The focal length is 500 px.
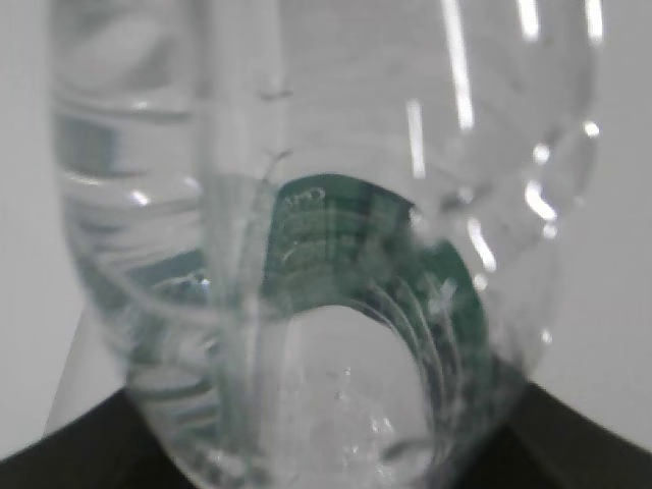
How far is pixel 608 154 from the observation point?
0.365 metres

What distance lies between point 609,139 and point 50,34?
1.495 ft

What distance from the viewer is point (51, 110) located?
0.440 meters

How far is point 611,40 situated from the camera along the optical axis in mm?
374

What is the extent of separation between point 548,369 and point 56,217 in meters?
0.432

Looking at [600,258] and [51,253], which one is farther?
[51,253]

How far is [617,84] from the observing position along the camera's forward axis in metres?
0.370

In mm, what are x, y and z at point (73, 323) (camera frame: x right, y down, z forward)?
(-250, 96, 495)

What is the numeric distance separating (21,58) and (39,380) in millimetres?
270

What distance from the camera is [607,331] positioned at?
0.351m

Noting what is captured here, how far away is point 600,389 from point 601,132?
0.597ft

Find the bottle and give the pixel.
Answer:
[326,256]

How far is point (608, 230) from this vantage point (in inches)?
14.16

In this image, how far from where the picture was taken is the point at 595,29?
379mm

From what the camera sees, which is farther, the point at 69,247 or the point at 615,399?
the point at 69,247

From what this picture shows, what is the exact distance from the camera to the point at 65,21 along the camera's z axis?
1.401ft

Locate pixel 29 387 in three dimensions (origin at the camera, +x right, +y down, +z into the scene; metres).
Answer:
(-0.247, 0.134, 0.416)
